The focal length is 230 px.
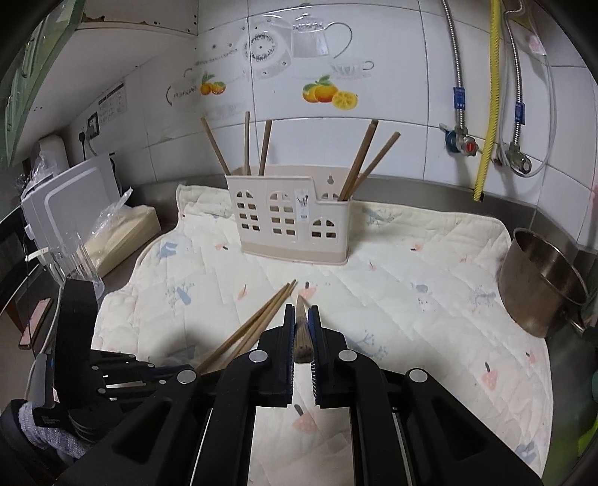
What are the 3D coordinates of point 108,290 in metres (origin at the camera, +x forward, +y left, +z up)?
(0.342, 0.380, -0.073)

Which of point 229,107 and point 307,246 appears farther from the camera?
point 229,107

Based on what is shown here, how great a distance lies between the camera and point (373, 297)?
0.982 ft

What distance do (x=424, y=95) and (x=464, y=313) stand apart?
1.203ft

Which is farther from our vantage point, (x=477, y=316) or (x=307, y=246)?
(x=307, y=246)

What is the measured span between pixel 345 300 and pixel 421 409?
253 millimetres

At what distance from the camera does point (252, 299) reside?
1.024ft

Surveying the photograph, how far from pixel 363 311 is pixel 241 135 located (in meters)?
0.404

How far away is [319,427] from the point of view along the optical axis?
0.536ft

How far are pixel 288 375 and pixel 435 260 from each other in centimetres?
37.5

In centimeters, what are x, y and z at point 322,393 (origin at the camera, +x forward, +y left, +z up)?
(6.6, -0.8, -4.6)

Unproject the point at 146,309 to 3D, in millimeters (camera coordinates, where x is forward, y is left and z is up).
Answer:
(291, 235, -86)

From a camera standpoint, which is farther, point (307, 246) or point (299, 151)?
point (299, 151)

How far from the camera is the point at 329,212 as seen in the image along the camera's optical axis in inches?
12.50

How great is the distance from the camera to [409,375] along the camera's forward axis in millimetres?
64

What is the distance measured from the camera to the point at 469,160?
32.6cm

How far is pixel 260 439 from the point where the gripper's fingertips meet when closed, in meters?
0.136

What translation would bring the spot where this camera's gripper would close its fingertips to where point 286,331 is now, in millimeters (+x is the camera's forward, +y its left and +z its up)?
(-32, 6, 2)

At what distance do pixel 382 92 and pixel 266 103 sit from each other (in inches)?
8.66

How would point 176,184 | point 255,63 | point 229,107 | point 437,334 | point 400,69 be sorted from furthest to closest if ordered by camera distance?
point 176,184
point 229,107
point 255,63
point 400,69
point 437,334

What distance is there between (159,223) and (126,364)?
512mm

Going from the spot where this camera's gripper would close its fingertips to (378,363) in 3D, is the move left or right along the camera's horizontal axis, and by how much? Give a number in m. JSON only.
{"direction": "right", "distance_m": 0.085}

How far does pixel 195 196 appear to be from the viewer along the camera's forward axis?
0.470 m

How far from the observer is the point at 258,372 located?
7.2cm

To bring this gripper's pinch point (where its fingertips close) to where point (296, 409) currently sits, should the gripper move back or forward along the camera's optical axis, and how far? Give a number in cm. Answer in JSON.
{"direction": "forward", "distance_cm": 5.2}

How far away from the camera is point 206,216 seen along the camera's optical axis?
0.492m

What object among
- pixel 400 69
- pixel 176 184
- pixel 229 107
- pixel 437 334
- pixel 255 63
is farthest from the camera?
pixel 176 184
